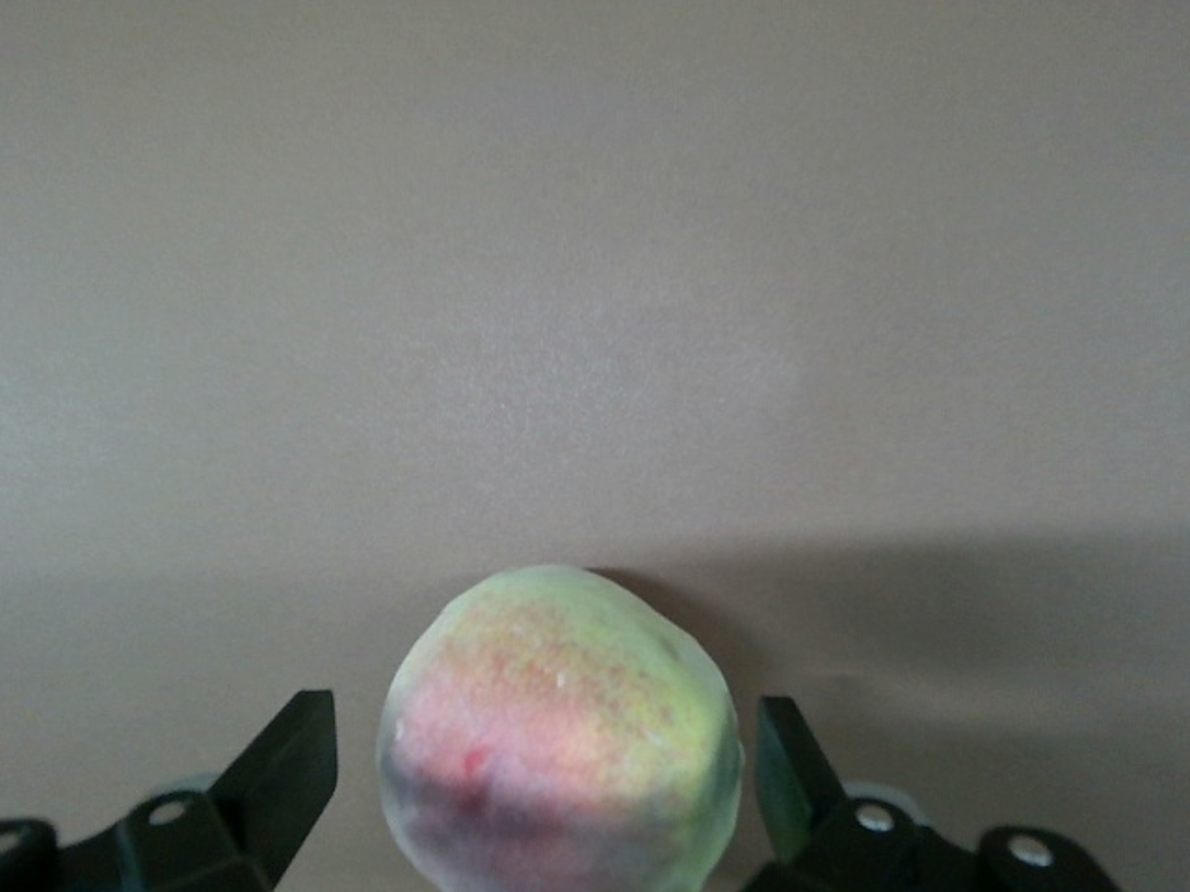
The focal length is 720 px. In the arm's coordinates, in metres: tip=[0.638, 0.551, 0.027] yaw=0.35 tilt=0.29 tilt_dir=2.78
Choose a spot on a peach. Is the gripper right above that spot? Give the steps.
Peach: pixel (560, 753)
Going straight down, the gripper lands at: (552, 710)
Error right in the image ≈ 0.012 m
Error up in the image ≈ 0.003 m
Image right, in the arm's axes = (cos(yaw), sin(yaw)) = (cos(0.35), sin(0.35)) = (0.939, 0.343)
Image up, in the arm's axes = (-sin(yaw), cos(yaw)) = (-0.343, 0.939)
Move = error right × image right + error up × image up = 0.012 × (0.939, 0.343) + 0.003 × (-0.343, 0.939) = (0.010, 0.007) m
New position = tip + move = (0.638, 0.551) + (0.010, 0.007) = (0.648, 0.558) m
Length of the move = √(0.010² + 0.007²) = 0.012 m
Lined up (within 0.02 m)? 0.012 < 0.02, so yes
